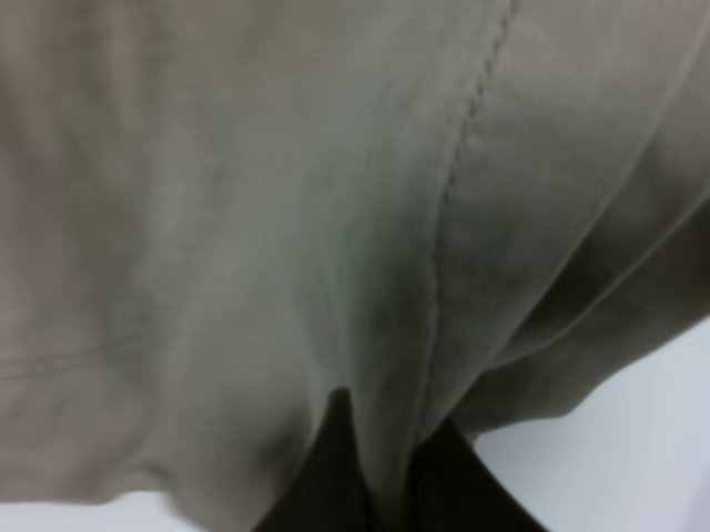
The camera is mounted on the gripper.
Query: In three-dimensional space, how far apart are the spot at 616,402 and the spot at 677,361? No need to be exact.
Result: 5 centimeters.
Query: In three-dimensional space, how far apart are the spot at 580,462 and the spot at 598,503? No need to be exact.
Result: 4 centimeters.
Query: In three-dimensional space, how far apart are the spot at 510,474 and the spot at 617,497? No need to be exact.
Result: 9 centimeters.
Query: I'd like the distance from the camera to the spot at 677,361. No need to be exact.
Result: 40 centimeters.
Query: What is the depth value of the spot at 616,402? No need to be exact.
Result: 39 centimeters.
Query: How far into the scene is the spot at 580,462, counting from the camera? No need to be exact.
Result: 39 centimeters.
Query: what depth is the spot at 598,503 at
No need to be exact.
Result: 41 centimeters.
Query: For this image, determine the depth of the spot at 617,497. No need to be exact.
Result: 41 centimeters.
